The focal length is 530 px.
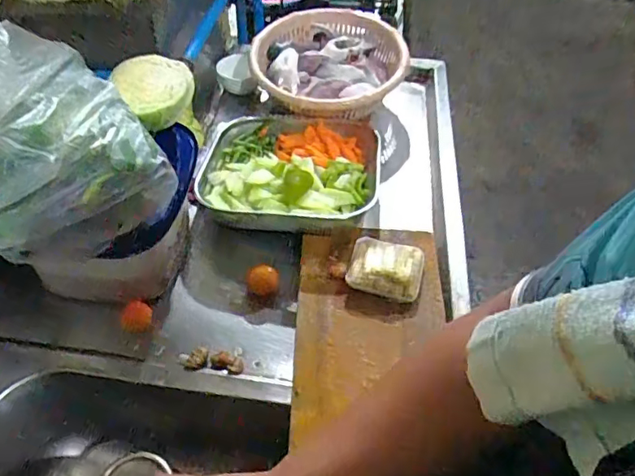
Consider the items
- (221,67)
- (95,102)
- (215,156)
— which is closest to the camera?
(95,102)

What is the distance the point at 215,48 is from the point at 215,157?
0.937 ft

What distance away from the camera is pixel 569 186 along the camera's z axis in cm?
56.9

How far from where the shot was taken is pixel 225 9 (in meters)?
0.974

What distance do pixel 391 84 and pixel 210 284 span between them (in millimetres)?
447

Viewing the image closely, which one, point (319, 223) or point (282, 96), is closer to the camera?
point (319, 223)

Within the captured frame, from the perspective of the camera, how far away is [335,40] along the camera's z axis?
956 mm

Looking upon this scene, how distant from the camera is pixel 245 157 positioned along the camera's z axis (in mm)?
823

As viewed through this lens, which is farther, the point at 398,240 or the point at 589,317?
the point at 398,240

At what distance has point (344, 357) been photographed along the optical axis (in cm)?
62.7

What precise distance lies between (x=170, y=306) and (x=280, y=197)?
0.209 m

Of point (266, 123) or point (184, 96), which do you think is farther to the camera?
point (266, 123)

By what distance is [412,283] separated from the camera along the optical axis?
0.672 meters

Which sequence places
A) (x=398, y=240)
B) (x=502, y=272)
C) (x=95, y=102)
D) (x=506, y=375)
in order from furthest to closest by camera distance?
(x=398, y=240), (x=502, y=272), (x=95, y=102), (x=506, y=375)

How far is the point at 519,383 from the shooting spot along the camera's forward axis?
0.863ft

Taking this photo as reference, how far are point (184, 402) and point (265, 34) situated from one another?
2.092 feet

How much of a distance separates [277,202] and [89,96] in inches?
12.36

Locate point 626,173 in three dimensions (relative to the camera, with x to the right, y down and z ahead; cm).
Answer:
(30.6, -6.6, 56.1)

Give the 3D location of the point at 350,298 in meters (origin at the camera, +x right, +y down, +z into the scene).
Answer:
(0.040, 0.076, 0.676)

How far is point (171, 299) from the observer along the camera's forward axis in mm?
681

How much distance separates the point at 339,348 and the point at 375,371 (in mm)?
48

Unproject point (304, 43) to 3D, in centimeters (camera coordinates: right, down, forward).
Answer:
(-2.7, -38.1, 101.7)

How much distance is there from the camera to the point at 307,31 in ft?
3.178
